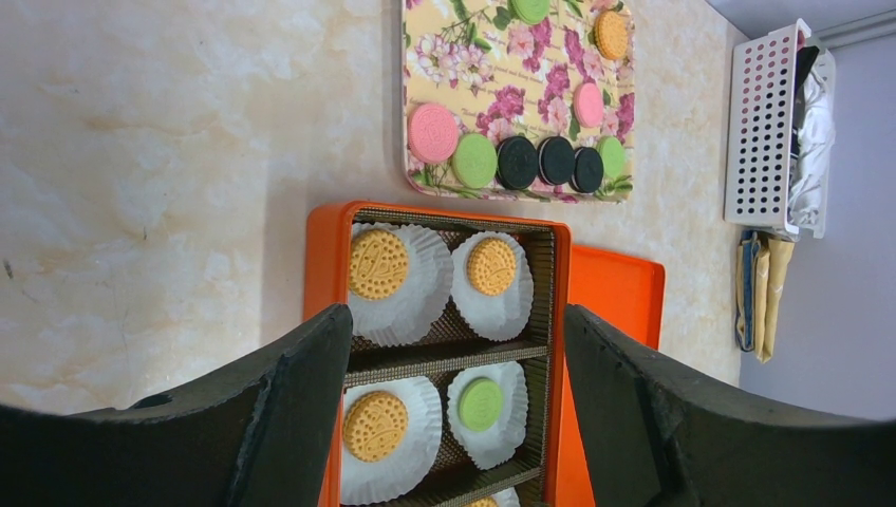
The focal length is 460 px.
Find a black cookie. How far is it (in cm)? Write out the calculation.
Location: (518, 155)
Opposite edges: (518, 136), (518, 189)
Span in pixels = 189 - 136 = 53 px
Actual span ≈ 4.5 cm
Distance from the camera = focal length · actual span / span in pixels = 460 · 4.5 / 53 = 39.1 cm
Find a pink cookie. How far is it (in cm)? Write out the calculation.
Location: (430, 124)
Opposite edges: (433, 104), (433, 163)
Span in pixels = 163 - 104 = 59 px
Actual span ≈ 4.4 cm
Distance from the camera = focal length · actual span / span in pixels = 460 · 4.4 / 59 = 34.3 cm
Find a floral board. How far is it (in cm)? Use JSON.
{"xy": [496, 68], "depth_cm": 39.0}
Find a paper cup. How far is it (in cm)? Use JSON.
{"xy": [377, 481], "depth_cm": 32.5}
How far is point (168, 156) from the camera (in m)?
0.25
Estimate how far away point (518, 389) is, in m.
0.40
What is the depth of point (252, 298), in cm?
28.1
